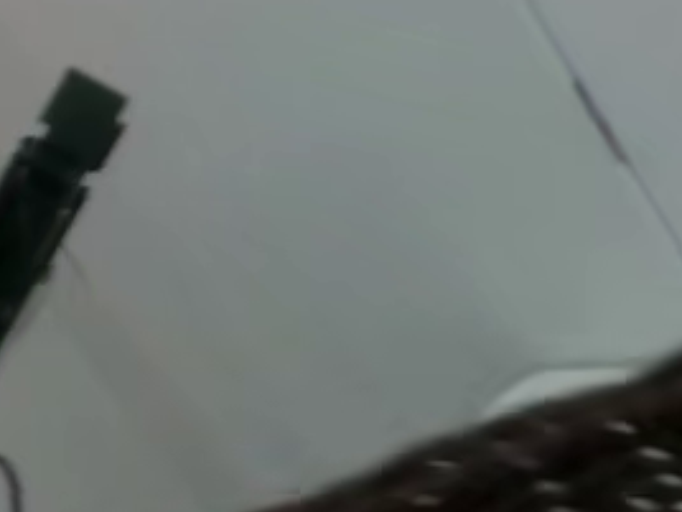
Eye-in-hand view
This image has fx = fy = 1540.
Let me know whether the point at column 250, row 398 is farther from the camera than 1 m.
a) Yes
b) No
a)
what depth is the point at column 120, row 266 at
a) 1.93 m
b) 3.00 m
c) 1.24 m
c)
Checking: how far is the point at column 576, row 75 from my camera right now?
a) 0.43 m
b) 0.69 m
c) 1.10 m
b)
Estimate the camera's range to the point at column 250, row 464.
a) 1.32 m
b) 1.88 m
a)
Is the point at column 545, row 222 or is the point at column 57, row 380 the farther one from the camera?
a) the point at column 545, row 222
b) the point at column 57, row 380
b)
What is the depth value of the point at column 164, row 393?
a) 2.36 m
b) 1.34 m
b)
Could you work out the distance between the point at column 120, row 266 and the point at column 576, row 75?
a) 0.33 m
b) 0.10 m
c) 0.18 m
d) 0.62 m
d)
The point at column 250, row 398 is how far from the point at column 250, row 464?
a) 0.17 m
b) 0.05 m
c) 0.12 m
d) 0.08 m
c)
